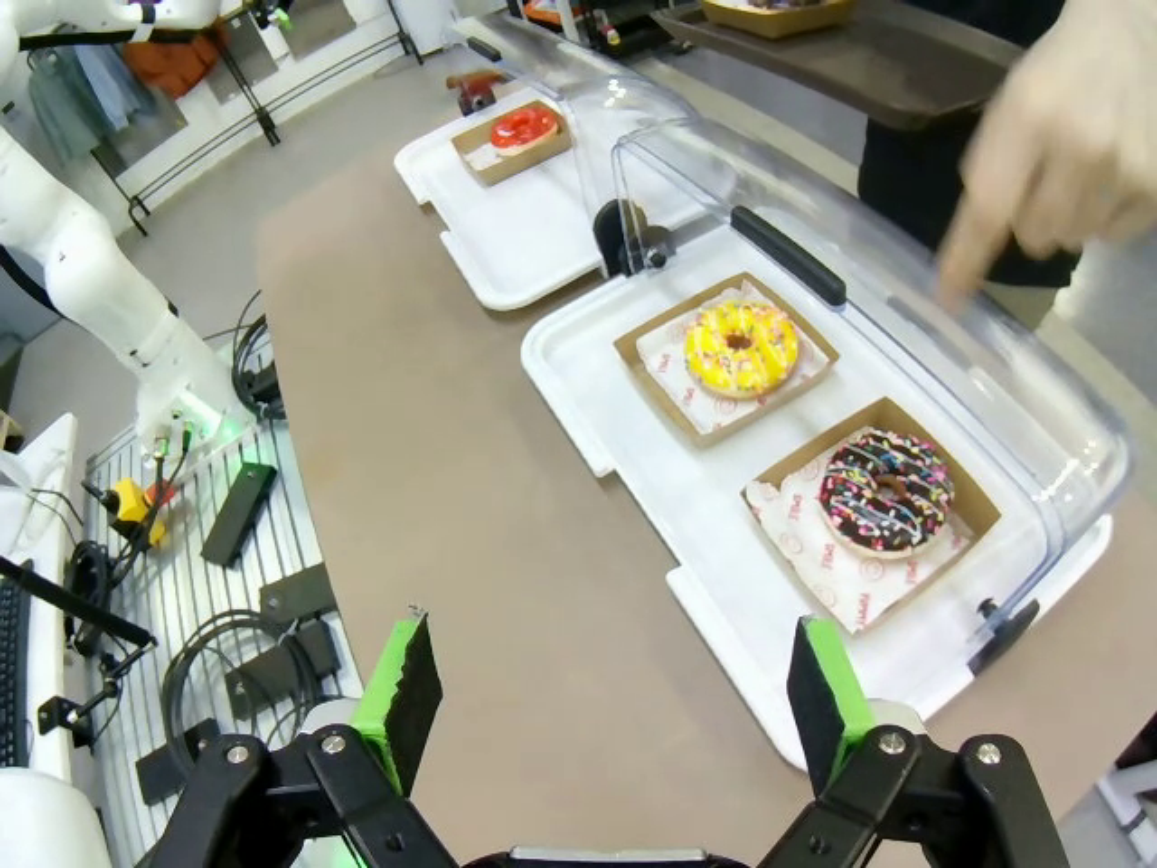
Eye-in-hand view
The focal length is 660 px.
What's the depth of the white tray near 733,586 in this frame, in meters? 0.445 meters.
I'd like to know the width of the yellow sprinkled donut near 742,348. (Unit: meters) 0.092 meters.
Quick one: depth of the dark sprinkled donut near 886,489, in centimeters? 41.8 centimeters.
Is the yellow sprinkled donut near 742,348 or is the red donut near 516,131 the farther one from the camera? The red donut.
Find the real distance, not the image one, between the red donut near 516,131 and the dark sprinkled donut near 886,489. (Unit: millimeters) 663 millimeters.
